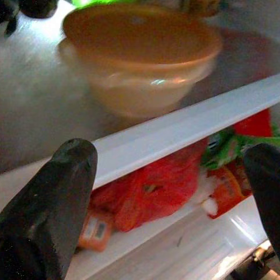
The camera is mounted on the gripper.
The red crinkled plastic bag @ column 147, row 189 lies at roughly 32.0 cm from the camera.
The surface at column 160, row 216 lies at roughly 34.0 cm from the camera.
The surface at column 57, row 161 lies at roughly 7.9 cm from the camera.
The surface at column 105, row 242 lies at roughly 32.0 cm from the camera.
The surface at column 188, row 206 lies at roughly 35.9 cm from the camera.
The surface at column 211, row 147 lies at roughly 33.0 cm from the camera.
